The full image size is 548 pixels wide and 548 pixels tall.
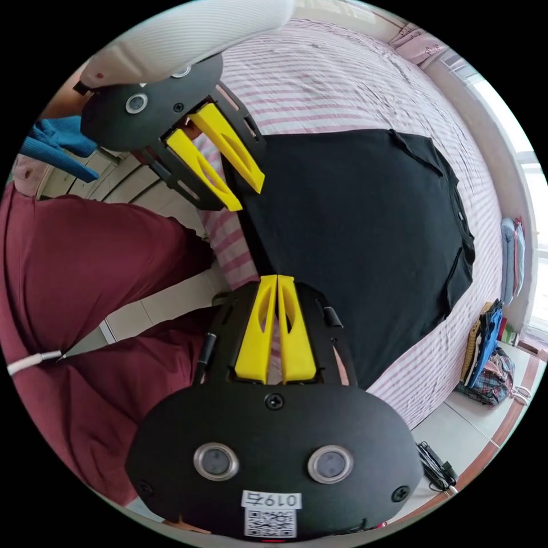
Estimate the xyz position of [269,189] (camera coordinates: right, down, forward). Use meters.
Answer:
(-0.010, -0.126, 0.209)

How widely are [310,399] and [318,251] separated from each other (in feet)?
0.672

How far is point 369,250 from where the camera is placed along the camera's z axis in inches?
9.29

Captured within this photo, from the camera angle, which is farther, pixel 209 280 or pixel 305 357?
pixel 209 280

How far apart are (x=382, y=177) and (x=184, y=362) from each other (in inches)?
21.30

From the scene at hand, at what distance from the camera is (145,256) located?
0.235 meters

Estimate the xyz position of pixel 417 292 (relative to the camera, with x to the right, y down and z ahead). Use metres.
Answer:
(0.305, 0.033, 0.263)

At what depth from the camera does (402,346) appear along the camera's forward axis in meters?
0.275

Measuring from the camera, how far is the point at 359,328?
0.819 feet

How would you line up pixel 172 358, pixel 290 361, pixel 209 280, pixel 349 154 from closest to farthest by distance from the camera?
pixel 290 361 < pixel 349 154 < pixel 172 358 < pixel 209 280

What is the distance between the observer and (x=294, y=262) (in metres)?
0.224

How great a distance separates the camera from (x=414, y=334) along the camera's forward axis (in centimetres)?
27.8

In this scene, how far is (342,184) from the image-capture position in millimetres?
219

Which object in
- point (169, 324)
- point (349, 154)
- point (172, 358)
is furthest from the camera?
point (169, 324)

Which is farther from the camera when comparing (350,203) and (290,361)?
(350,203)

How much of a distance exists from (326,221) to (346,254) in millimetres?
59

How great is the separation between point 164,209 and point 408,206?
1061 mm

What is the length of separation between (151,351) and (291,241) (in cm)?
34.0

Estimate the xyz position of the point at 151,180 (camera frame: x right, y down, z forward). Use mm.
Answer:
(-716, -557, 643)

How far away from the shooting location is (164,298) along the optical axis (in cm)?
76.1

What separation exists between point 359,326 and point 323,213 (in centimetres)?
19.8

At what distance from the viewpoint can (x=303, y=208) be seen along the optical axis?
8.53 inches

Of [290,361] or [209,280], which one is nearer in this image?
[290,361]
